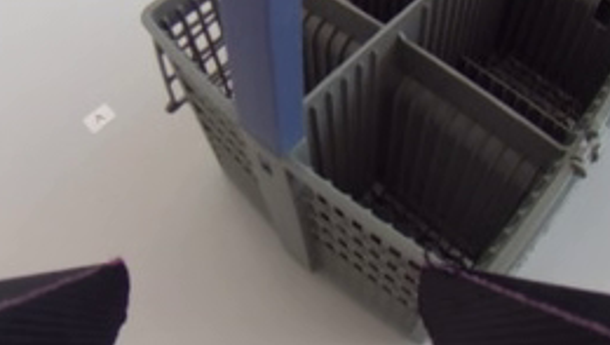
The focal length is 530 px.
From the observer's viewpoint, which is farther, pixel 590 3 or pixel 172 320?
pixel 172 320

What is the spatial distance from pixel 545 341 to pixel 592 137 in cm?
10.9

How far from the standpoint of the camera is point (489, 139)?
0.588 feet

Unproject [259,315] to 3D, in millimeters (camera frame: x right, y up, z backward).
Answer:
(-21, -68, -247)

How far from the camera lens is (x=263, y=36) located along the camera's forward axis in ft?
0.389

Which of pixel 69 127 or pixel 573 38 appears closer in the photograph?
pixel 573 38

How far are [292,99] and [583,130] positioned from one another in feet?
0.316

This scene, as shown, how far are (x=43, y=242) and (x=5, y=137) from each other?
88 millimetres

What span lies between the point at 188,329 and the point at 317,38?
0.148 metres

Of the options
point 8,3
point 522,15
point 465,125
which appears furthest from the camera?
point 8,3

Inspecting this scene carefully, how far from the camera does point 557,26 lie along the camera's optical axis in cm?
23.7

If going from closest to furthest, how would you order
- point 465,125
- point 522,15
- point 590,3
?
point 465,125 < point 590,3 < point 522,15

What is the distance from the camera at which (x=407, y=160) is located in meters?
0.222

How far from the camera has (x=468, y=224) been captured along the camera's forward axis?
21.8 centimetres

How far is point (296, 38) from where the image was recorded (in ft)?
0.405

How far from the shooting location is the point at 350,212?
161mm

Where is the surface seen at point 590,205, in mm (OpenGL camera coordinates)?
(152, -19, -255)

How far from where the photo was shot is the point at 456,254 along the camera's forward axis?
0.237 m

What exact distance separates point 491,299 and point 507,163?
4.07 inches

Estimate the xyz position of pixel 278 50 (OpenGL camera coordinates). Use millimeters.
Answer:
(-6, 29, -122)

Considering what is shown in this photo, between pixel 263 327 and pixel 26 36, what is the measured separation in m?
0.281

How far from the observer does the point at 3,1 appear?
37.9 cm

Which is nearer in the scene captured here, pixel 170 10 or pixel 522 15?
pixel 170 10
